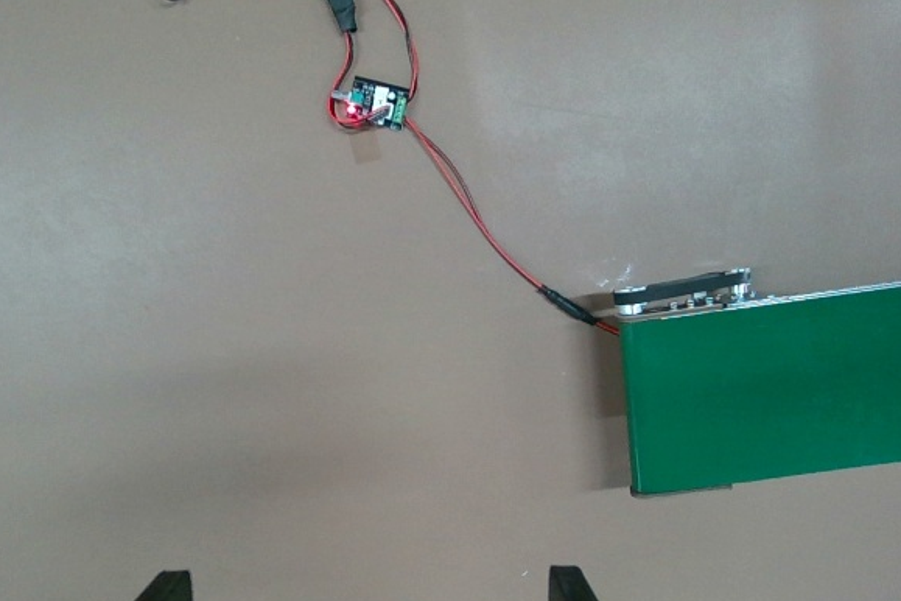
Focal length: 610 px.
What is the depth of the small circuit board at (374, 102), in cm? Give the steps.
Physical size: about 5.0 cm
Edge pixels: (348, 95), (405, 110)
Apparent size = sqrt((405 - 348)^2 + (110 - 95)^2) = 59 px
Distance from the camera = focal length * physical size / apparent size = 610 * 5.0 / 59 = 51.7 cm
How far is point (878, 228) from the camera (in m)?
0.531
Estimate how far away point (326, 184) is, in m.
0.538
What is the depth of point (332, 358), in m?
0.568
